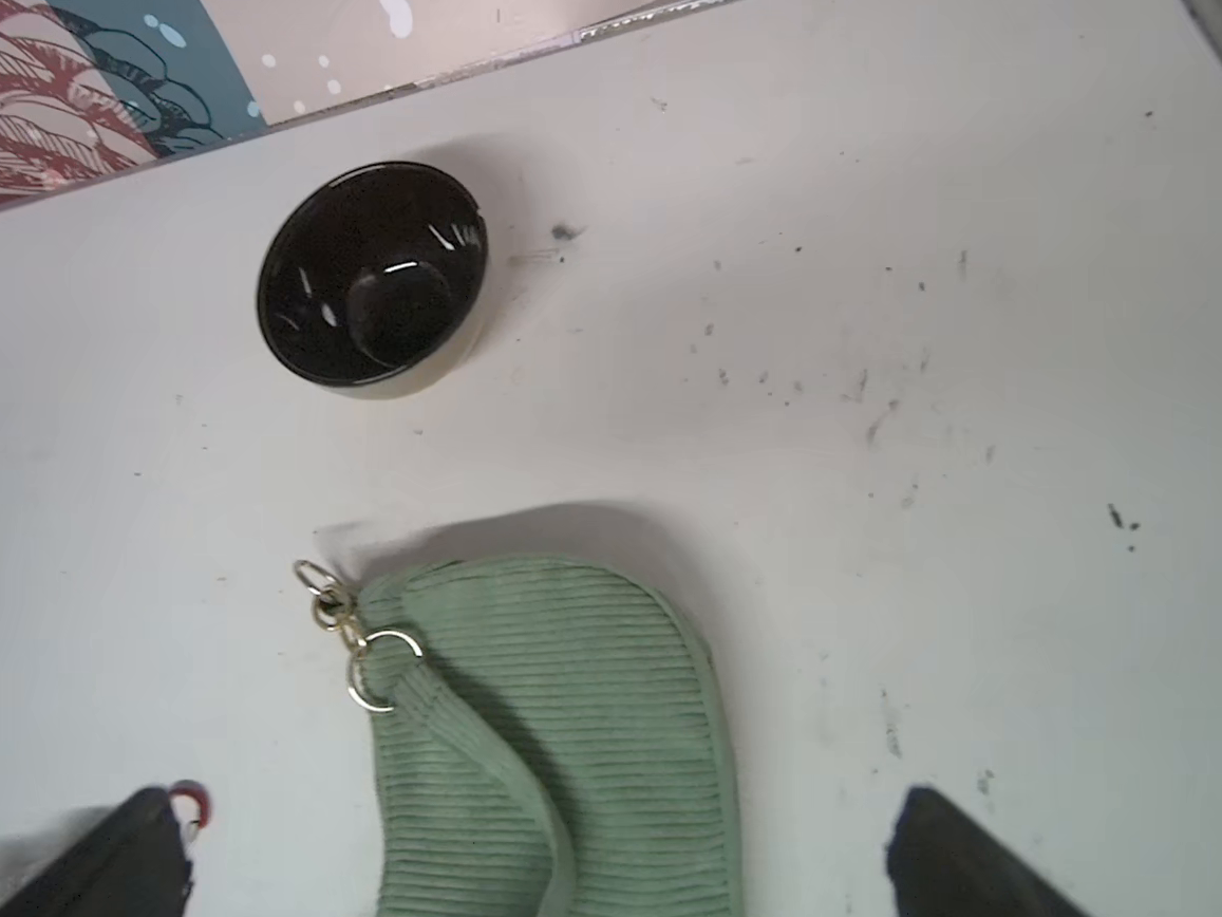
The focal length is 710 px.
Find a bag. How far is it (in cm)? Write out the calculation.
Pixel: (571, 782)
Edges: (379, 809), (738, 809)
Size in pixels = 738 − 379 = 359 px
Real size ≈ 14.4 cm
Distance = focal length × real size ÷ size in pixels = 710 × 14.4 ÷ 359 = 28.5 cm
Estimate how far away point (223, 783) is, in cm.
31.5
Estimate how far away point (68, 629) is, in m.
0.36
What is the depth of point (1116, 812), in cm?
24.3
